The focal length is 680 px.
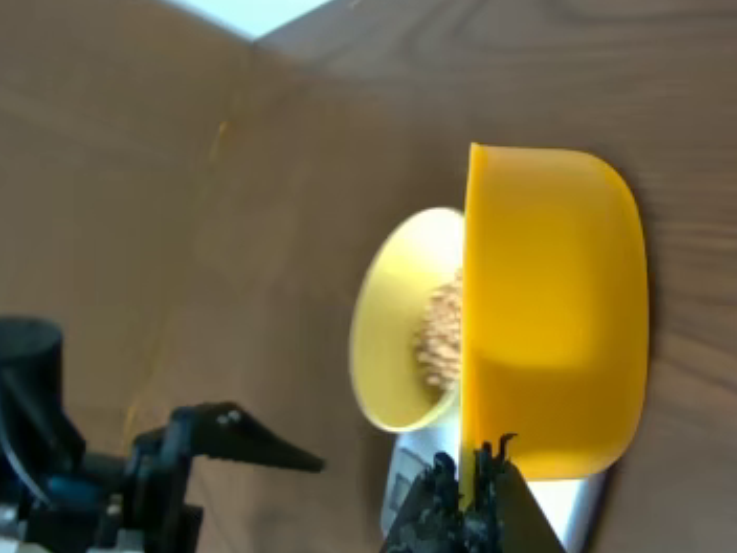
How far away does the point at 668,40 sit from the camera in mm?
361

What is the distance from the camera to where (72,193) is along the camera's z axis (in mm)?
997

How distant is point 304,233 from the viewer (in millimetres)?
712

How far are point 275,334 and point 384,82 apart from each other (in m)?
0.27

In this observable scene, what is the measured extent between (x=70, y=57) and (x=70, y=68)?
0.01 metres

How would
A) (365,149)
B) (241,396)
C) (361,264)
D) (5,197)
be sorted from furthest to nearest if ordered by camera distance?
(5,197), (241,396), (365,149), (361,264)

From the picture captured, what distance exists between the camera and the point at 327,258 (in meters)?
0.65

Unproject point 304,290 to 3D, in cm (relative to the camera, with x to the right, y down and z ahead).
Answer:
(-5.9, 1.3, 67.4)

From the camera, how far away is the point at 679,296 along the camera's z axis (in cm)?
31.4

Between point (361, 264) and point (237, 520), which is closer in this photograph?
point (361, 264)

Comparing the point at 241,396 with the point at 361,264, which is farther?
the point at 241,396

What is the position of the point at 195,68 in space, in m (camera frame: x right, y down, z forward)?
(-0.253, -0.311, 1.048)

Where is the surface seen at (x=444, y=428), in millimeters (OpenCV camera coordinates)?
(44, 86, 384)

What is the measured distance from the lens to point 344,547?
1.641 feet

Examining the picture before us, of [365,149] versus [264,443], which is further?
[365,149]

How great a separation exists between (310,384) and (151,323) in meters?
0.52

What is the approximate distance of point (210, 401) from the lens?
817 millimetres

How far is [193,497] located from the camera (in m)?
0.78

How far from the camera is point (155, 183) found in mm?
1043

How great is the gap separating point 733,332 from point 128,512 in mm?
324

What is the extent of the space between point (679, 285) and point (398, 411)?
159 millimetres

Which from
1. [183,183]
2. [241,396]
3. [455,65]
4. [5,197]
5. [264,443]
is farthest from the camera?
[183,183]

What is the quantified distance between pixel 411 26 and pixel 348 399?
13.74 inches
